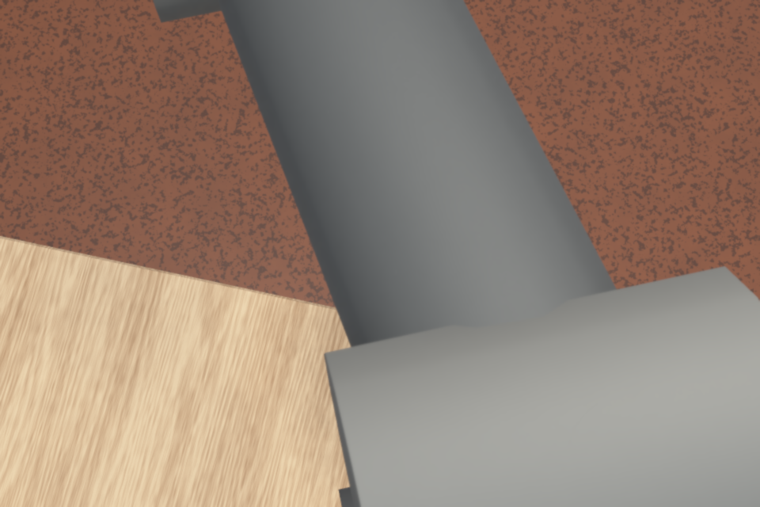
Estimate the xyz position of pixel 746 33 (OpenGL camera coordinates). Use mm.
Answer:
(443, 266, -1714)

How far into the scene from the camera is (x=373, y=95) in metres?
0.36

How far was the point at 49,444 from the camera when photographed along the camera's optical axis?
85.4 centimetres

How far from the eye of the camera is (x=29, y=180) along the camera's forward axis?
1652 mm

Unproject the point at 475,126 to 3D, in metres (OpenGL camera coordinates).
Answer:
(0.024, 0.032, -0.356)

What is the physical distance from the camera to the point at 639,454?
29.1 centimetres

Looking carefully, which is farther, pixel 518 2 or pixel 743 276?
pixel 518 2

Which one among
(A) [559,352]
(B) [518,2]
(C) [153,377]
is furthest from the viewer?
(B) [518,2]

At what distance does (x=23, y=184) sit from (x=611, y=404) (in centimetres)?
143.7

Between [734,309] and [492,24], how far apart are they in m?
1.44

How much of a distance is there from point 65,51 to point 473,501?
4.919ft

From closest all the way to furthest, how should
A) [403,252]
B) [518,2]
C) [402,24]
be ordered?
1. [403,252]
2. [402,24]
3. [518,2]

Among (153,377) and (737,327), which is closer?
(737,327)

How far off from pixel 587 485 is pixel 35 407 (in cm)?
62.7

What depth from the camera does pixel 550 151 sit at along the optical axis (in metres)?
1.67

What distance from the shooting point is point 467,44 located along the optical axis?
0.38m

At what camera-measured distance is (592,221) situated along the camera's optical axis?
5.374 ft

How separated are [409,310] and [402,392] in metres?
0.03

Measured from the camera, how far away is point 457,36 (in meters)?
0.38

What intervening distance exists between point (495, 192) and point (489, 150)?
0.57 inches

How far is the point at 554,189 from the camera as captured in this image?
357 mm

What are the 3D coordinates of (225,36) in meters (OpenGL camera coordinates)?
(-0.187, 0.262, -1.711)

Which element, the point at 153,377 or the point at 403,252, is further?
the point at 153,377
